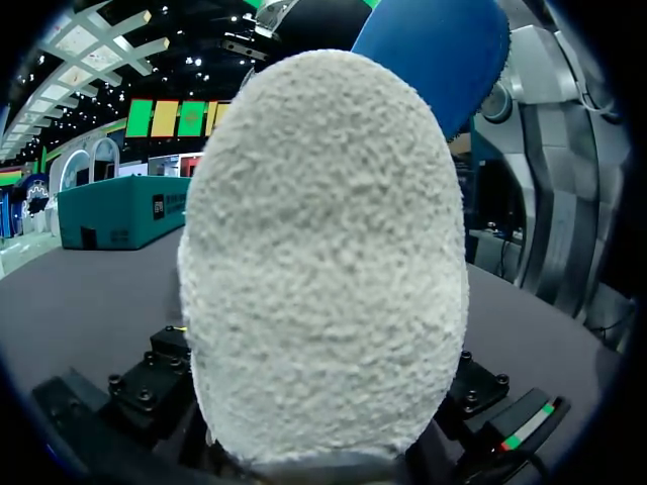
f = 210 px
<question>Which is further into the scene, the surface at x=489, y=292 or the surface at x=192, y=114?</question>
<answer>I'd go with the surface at x=192, y=114.</answer>
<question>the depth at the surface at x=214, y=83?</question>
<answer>Somewhere near 3.79 m.</answer>
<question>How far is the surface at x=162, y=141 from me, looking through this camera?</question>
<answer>Its depth is about 3.90 m.</answer>
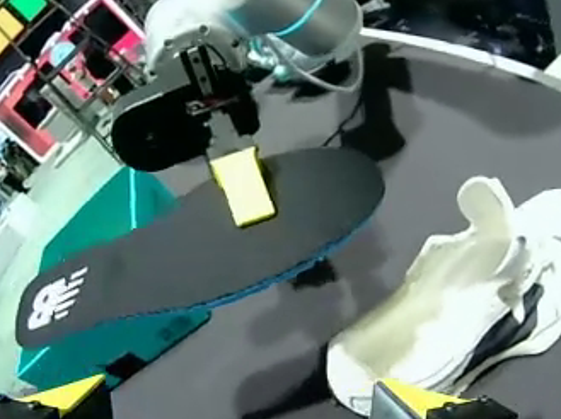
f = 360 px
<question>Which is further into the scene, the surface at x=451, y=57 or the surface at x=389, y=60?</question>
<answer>I'd go with the surface at x=389, y=60.</answer>
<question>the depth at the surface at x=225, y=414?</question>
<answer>Somewhere near 0.36 m.</answer>
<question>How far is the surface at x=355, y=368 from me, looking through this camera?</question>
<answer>Its depth is about 0.22 m.</answer>
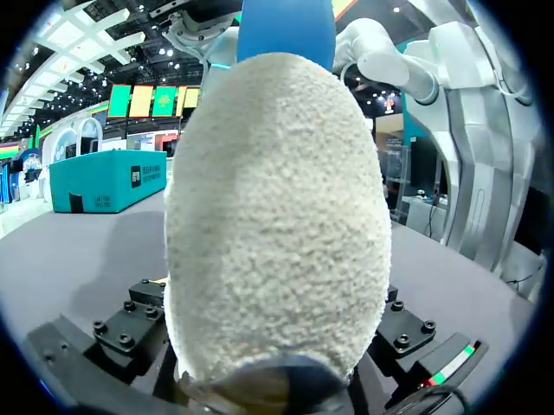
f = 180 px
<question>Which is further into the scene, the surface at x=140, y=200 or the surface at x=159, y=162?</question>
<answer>I'd go with the surface at x=159, y=162.</answer>
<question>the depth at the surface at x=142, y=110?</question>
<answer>Somewhere near 3.88 m.</answer>
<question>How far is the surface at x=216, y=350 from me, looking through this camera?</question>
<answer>Its depth is about 0.04 m.</answer>
